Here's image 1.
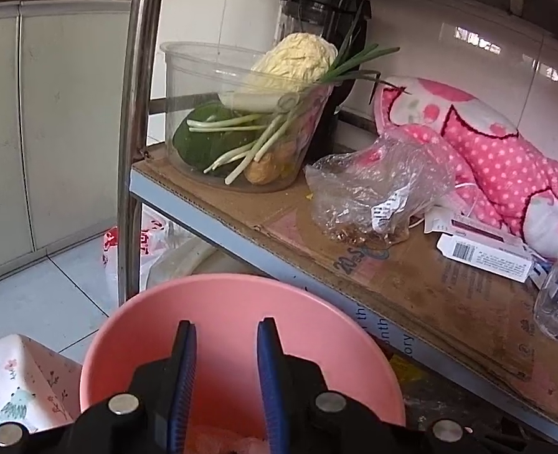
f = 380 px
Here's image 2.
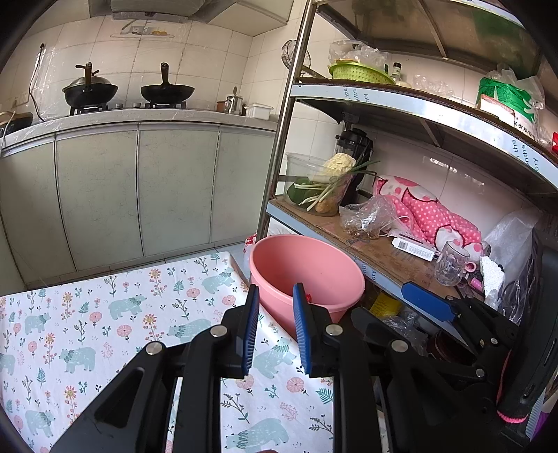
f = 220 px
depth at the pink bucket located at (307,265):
510 millimetres.
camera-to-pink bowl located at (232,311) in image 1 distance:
333 millimetres.
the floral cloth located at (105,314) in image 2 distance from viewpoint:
229 millimetres.
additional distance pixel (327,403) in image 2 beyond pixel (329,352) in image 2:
125 millimetres.
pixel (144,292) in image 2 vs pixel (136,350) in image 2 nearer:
Pixel (136,350) in image 2.
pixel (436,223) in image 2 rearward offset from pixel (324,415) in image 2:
365 millimetres.
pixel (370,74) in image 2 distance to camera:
416 millimetres.
